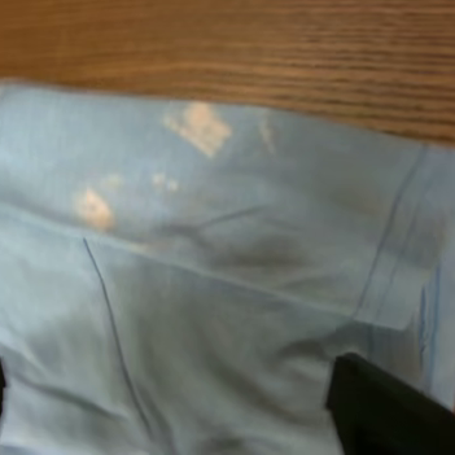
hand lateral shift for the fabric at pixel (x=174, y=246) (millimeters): 3 right
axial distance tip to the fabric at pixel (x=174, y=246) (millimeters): 78
